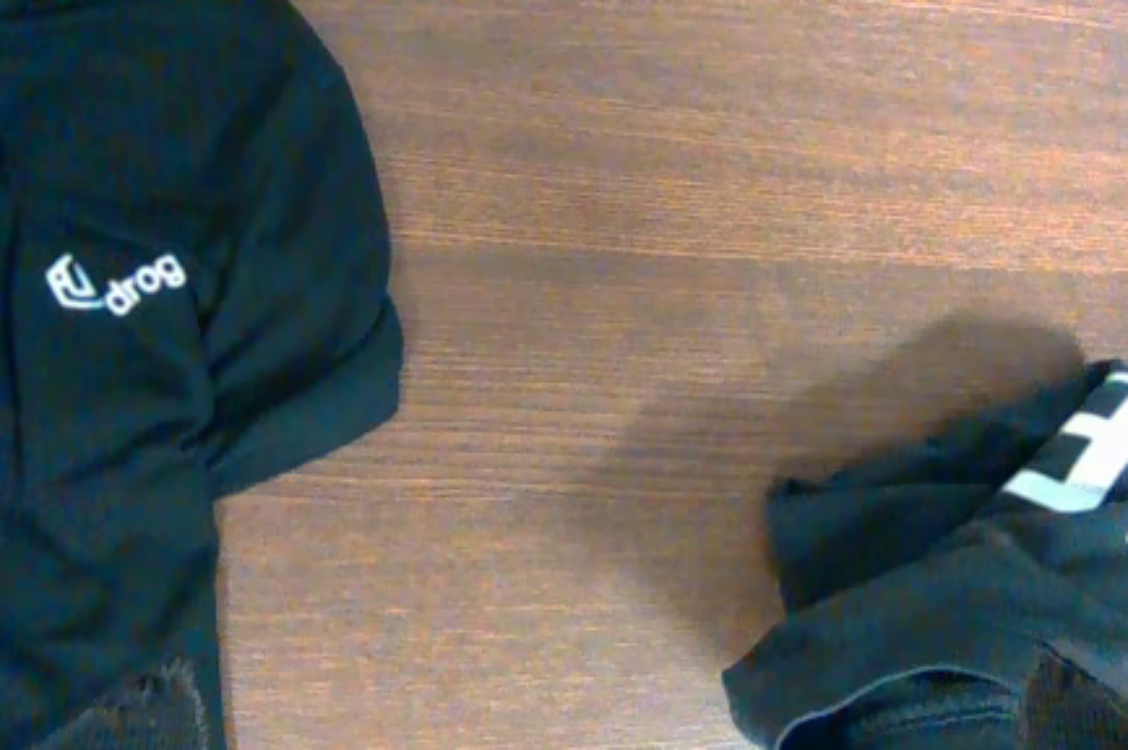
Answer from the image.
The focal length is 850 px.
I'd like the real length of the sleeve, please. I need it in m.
0.152 metres.
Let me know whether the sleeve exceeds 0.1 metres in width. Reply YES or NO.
NO.
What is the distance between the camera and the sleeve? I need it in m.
0.320 metres.
